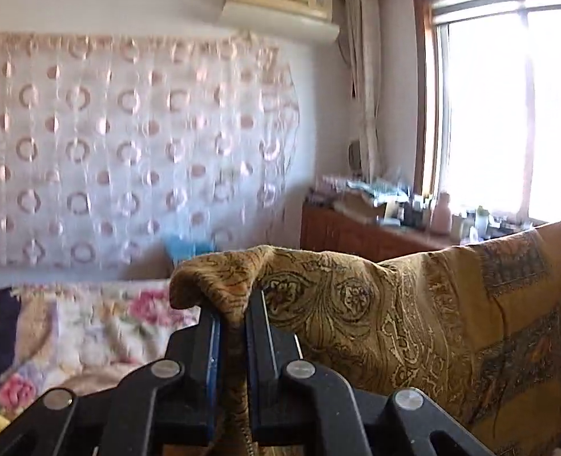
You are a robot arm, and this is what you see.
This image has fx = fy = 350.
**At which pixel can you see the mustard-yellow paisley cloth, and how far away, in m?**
465,316, 0.17 metres

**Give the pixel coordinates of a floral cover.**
100,332

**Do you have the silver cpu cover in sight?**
No

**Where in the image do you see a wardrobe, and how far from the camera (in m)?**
I'd need a view that shows the wardrobe, and this one doesn't.

